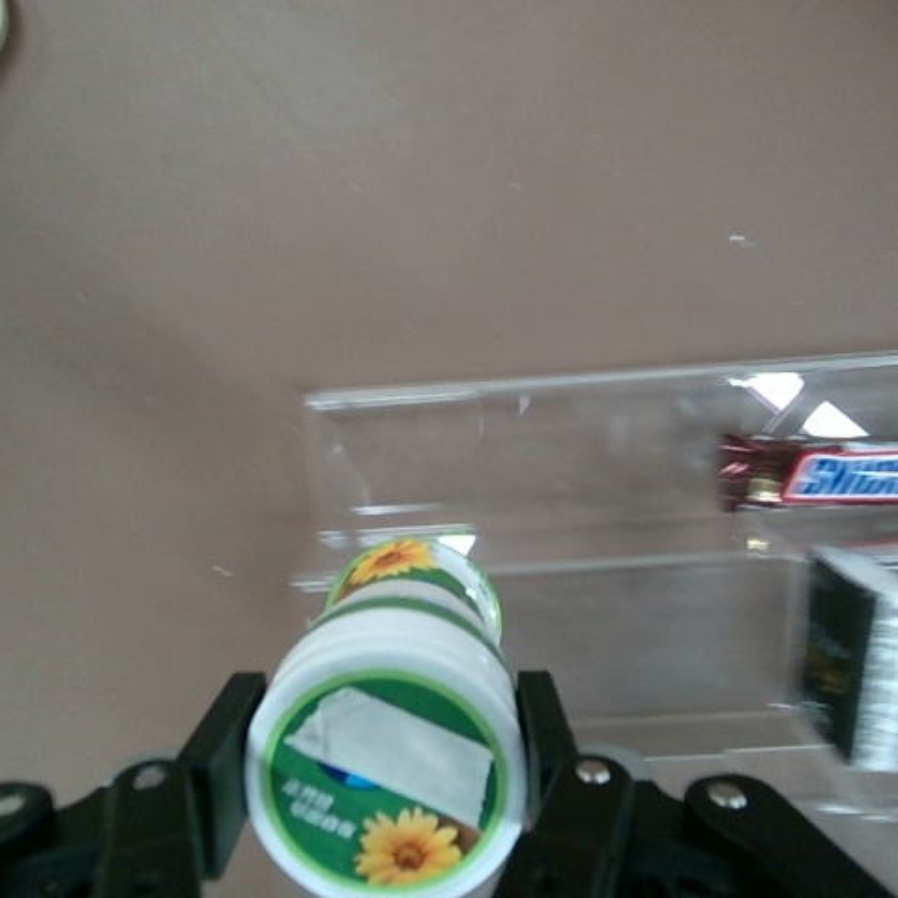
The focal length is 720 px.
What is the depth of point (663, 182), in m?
0.39
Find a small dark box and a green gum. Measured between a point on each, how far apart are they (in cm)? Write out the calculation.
Small dark box: at (867, 659), depth ≈ 27.6 cm
Green gum: at (390, 739), depth ≈ 13.2 cm
Gap across the image ≈ 17.6 cm
Depth gap = 27.6 − 13.2 = 14.4 cm
Total distance = √(gap across the image² + depth gap²) = √(17.6² + 14.4²) = 22.7 cm
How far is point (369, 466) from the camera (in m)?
0.41
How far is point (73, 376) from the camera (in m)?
0.41
